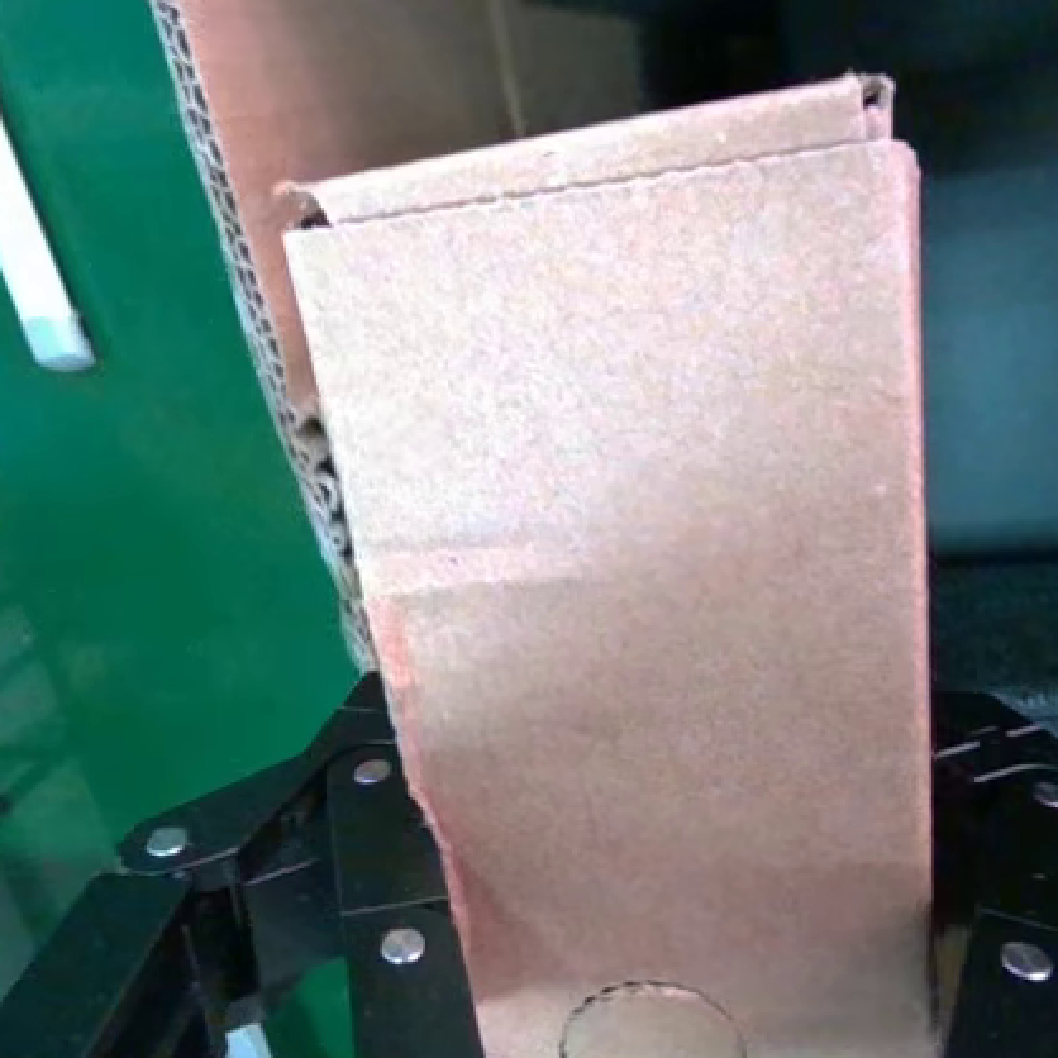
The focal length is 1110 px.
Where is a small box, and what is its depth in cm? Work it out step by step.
Pixel: (644, 628)
Edge pixels: (387, 697), (926, 595)
Span in the image = √((926 − 387)² + (697 − 595)²) = 549 px
Actual span ≈ 5.6 cm
Distance from the camera = focal length × actual span ÷ span in the image = 1110 × 5.6 ÷ 549 = 11.3 cm
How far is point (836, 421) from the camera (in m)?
0.10
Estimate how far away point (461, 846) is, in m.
0.12
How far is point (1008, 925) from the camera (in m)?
0.10
